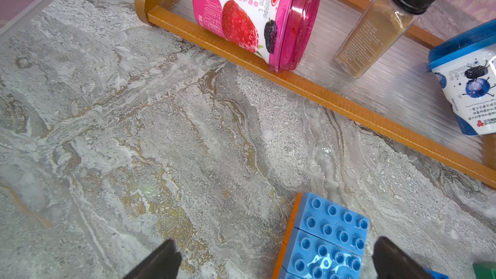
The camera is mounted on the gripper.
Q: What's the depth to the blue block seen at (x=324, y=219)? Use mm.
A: 182 mm.
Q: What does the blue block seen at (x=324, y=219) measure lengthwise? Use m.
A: 0.066 m.
